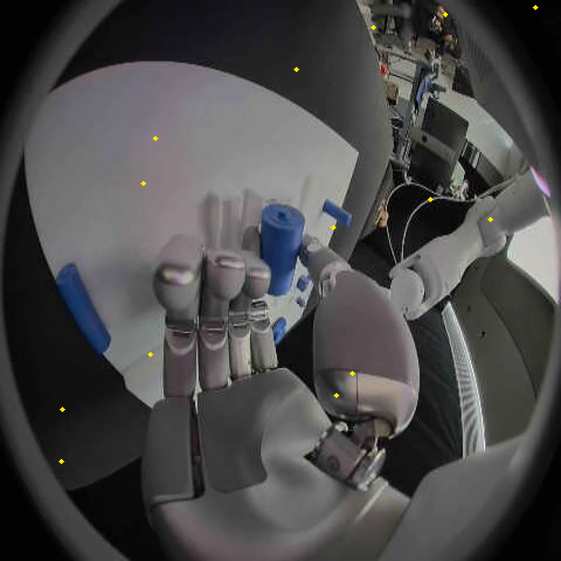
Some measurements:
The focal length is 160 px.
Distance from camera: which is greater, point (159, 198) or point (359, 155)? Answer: It's point (359, 155).
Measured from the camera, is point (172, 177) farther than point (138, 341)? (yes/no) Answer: No.
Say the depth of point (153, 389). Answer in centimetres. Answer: About 13.9 cm.
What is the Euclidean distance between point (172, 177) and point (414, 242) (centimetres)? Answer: It comes to 306.3 cm.
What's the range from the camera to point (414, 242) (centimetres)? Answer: Depth: 198.8 cm.
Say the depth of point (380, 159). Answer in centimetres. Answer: It's about 36.9 cm away.
